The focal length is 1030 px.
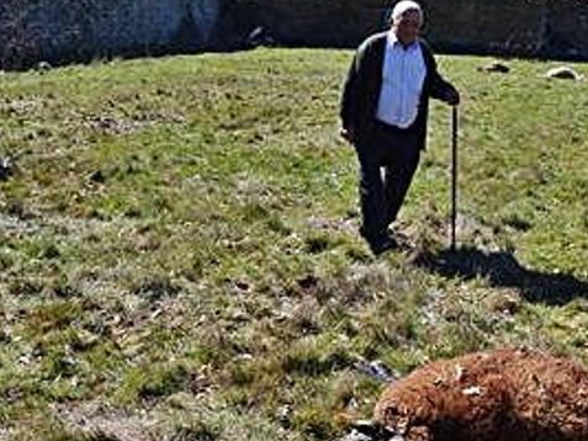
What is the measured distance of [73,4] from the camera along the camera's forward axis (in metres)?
24.8

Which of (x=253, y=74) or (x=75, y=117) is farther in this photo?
(x=253, y=74)

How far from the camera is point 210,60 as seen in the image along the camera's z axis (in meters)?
24.8

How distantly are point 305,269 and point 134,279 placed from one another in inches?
52.3

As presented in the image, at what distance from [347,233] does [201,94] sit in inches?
367

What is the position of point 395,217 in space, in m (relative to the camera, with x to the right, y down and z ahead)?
(0.86, -0.03, 8.74)

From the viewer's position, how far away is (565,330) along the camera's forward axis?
6.64m

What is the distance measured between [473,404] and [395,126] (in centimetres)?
398

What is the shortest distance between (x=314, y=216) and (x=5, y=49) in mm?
14444

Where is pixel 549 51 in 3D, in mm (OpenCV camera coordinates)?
(8977, -5962, 36218)

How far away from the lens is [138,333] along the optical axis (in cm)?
627

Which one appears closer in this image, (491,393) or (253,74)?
(491,393)

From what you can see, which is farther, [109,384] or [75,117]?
[75,117]

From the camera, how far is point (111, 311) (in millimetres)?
6630

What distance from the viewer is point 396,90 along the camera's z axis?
26.9ft

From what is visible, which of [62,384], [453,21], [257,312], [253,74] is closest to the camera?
[62,384]

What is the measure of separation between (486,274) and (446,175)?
12.9 ft

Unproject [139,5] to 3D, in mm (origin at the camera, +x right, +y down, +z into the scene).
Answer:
(-4162, -5811, 27974)

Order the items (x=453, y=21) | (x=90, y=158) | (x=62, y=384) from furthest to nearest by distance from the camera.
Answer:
1. (x=453, y=21)
2. (x=90, y=158)
3. (x=62, y=384)

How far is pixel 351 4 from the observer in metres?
36.9

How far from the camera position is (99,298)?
6831 millimetres

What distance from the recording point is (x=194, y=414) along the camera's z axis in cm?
510

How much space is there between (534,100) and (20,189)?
40.7ft
